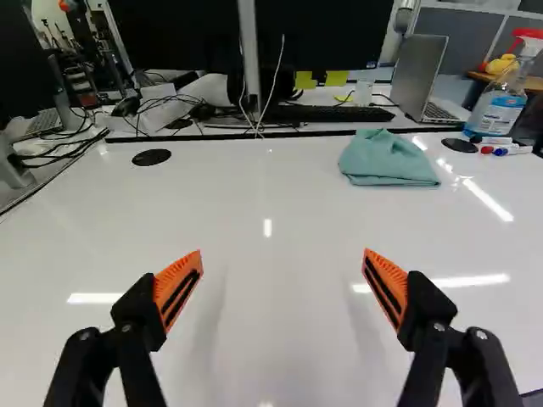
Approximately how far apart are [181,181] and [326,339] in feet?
1.29

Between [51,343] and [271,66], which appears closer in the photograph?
[51,343]

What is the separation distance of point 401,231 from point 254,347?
27.1 centimetres

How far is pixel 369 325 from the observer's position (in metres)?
0.22

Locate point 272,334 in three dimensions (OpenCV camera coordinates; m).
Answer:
(-0.006, 0.129, 0.209)

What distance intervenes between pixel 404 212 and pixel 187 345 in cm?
37.2

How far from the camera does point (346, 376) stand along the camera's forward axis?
7.21 inches

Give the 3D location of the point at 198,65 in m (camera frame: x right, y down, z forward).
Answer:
(-0.209, -0.380, 0.528)

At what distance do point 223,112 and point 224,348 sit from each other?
690 millimetres

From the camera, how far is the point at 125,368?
0.285ft

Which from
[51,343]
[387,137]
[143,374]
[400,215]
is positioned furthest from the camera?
[387,137]

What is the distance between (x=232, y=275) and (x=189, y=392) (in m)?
0.12

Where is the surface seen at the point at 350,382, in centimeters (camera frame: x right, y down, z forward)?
(6.5, 15.6, 18.0)

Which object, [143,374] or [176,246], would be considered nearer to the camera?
[143,374]

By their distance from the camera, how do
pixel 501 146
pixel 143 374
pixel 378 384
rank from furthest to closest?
pixel 501 146
pixel 378 384
pixel 143 374

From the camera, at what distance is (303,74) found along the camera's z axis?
659 mm

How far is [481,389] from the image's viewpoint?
0.08m

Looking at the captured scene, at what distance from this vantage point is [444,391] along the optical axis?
175 mm

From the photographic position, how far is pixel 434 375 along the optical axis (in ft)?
0.27

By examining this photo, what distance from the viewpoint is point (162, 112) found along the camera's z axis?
59.3 cm

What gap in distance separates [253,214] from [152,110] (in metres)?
0.48

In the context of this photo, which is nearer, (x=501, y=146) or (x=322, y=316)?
(x=322, y=316)

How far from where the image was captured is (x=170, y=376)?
0.18 meters
